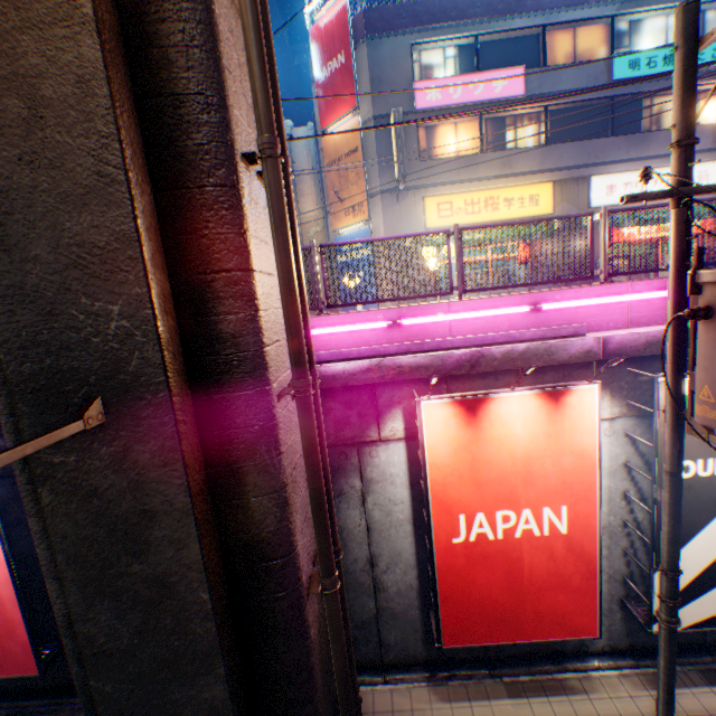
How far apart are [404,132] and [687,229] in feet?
45.9

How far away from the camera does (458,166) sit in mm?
15516

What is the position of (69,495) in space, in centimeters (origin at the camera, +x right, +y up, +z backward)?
(-284, -135, -353)

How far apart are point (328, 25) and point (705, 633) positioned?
23169mm

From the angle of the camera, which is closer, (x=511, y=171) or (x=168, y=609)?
(x=168, y=609)

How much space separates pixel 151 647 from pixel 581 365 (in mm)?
6861

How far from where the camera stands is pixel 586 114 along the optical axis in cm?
1565

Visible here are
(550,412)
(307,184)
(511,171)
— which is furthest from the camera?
(307,184)

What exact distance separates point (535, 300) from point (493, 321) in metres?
0.76

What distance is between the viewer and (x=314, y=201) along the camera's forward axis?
2181 cm

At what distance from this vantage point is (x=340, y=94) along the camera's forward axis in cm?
1605

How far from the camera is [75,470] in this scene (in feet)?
11.4

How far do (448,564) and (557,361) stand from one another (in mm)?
3713

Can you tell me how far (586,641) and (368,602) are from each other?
4183 millimetres

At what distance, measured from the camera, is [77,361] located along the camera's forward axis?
3.30m

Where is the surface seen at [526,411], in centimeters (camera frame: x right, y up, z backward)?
(252, -80, -536)

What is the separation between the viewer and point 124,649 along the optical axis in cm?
380

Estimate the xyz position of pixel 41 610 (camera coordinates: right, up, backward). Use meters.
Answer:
(-6.14, -4.90, -6.96)

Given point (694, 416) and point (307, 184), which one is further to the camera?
point (307, 184)

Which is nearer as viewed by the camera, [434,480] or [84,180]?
[84,180]

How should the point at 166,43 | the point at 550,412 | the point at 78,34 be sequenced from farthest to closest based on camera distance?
the point at 550,412 → the point at 166,43 → the point at 78,34

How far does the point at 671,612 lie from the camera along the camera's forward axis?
4.96 meters

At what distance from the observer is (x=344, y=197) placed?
56.2 ft
